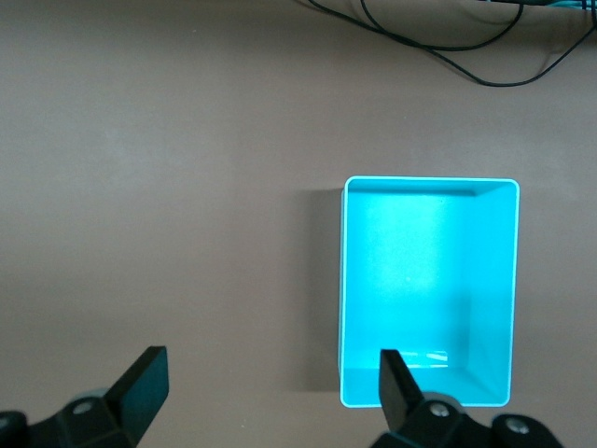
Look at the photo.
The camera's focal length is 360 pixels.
(1) From this vantage point, how far off is pixel [362, 159] (millimeters)? A rough figure will do.
Solution: 586 millimetres
(2) Estimate depth: pixel [522, 15]. I need it in millimeters. A rough figure will do.
Solution: 586 millimetres
(3) Guess how far pixel [322, 245] is from the lens. I need it in millimeters. A rough figure will do.
Solution: 589 millimetres
(4) Could you estimate how much farther pixel [117, 72] is from the camera than pixel [412, 413] (millimeters)? A rough figure will do.
Solution: 466 millimetres
(5) I'd like the distance from the camera to pixel [359, 370]. I need it in millimeters. A rough figure will do.
Solution: 591 millimetres
(6) What's the distance from my viewpoint to pixel [325, 344] (millimeters)? A rough figure will do.
Solution: 594 millimetres
